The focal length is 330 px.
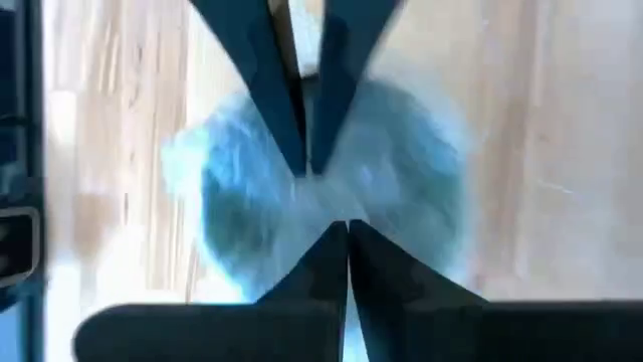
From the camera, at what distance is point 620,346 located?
36 millimetres

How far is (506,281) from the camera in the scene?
0.216m

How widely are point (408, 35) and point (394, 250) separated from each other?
6.78 inches

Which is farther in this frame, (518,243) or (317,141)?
(518,243)

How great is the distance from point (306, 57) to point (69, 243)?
0.206 metres

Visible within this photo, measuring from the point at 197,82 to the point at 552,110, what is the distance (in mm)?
230

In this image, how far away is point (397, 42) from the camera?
0.208 m

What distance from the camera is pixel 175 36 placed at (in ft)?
0.697

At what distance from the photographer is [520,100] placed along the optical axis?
0.681 ft

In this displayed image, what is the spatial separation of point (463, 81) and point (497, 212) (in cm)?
8.8

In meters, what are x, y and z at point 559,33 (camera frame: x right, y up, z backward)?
(0.150, 0.094, -0.204)

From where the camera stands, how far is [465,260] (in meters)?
0.216

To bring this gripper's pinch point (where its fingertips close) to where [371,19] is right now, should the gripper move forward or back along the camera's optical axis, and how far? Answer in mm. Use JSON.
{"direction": "back", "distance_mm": 32}

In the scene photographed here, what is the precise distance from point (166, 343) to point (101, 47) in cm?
24.5

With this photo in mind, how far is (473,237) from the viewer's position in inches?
8.45

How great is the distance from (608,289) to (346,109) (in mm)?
233

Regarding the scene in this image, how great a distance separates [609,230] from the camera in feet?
0.693

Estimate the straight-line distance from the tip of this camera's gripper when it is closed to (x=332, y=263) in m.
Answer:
0.037

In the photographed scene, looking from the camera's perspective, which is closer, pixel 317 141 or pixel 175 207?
pixel 317 141

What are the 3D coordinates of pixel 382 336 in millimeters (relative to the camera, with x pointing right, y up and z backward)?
(13, -33, -70)

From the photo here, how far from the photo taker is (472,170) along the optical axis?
212 millimetres

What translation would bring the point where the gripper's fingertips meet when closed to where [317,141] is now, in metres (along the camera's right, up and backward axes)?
(-0.012, 0.033, -0.003)

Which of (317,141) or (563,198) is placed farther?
(563,198)

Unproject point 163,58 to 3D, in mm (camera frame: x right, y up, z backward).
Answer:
(-104, 81, -213)

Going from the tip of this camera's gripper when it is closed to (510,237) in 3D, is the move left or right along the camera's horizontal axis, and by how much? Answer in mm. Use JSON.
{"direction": "right", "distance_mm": 115}
